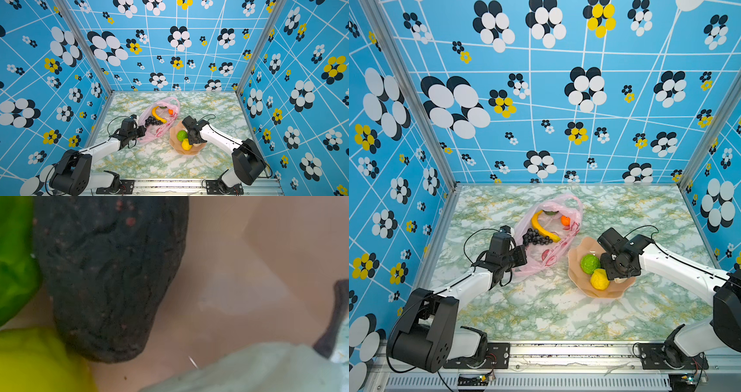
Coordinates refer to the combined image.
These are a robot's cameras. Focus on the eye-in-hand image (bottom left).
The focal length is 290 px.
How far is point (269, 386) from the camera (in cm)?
7.3
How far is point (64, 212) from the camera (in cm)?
8.0
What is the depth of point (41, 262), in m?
0.090
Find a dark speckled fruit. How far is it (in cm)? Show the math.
Location: (111, 239)
Opposite edges: (33, 240), (185, 243)
Span in pixels = sqrt((185 - 33)^2 + (243 - 240)^2) = 152 px
Actual span: about 4.6 cm
Depth = focal length * actual span / span in pixels = 290 * 4.6 / 152 = 8.8 cm
